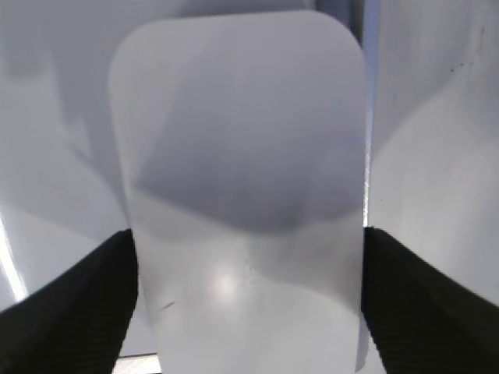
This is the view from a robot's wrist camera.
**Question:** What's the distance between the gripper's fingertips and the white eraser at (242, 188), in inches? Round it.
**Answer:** It's 1 in.

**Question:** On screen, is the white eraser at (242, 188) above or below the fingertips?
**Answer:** The white eraser at (242, 188) appears above the fingertips in the photo.

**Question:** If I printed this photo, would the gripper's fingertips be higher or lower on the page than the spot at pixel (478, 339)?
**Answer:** The gripper's fingertips are higher in the photo.

